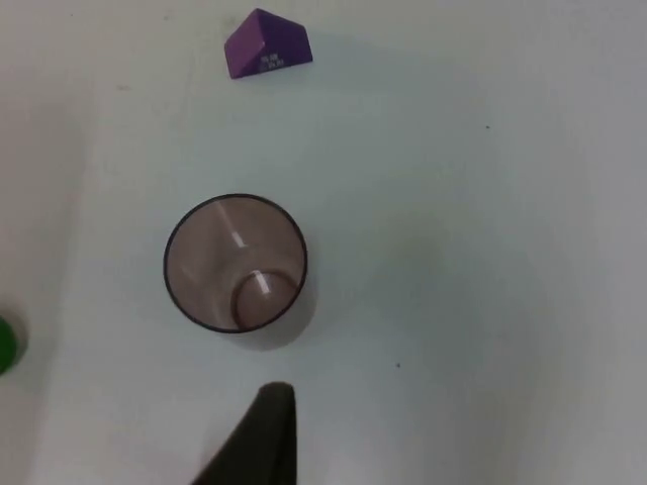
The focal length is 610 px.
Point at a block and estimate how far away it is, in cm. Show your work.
Pixel: (268, 42)
Endpoints: (224, 49), (305, 31)
Size in pixels = sqrt((305 - 224)^2 + (49 - 31)^2) = 83 px
Actual size ≈ 5.9 cm
Distance = focal length * actual size / size in pixels = 610 * 5.9 / 83 = 43.4 cm
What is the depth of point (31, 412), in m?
0.38
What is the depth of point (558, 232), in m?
0.39
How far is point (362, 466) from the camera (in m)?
0.36
